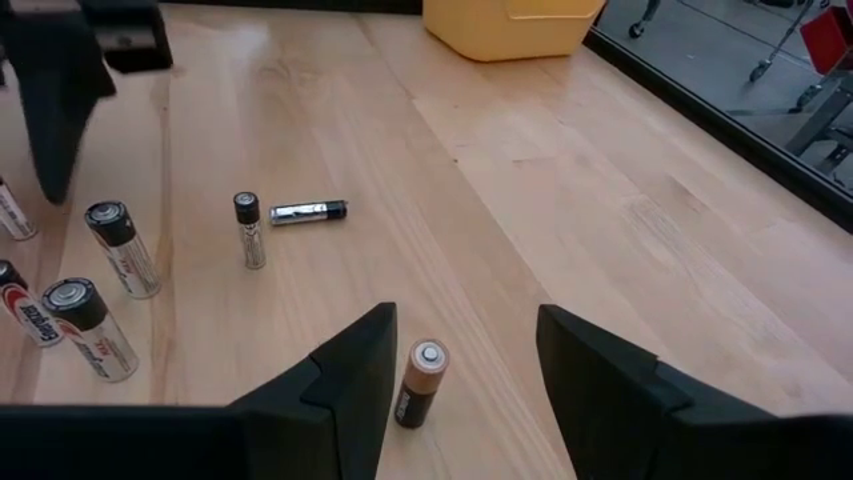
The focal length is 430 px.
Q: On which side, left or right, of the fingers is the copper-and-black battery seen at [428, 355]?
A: left
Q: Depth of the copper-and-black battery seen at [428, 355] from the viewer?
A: 5.8 inches
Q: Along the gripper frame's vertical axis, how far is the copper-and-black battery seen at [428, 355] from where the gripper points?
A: down 1.3 inches
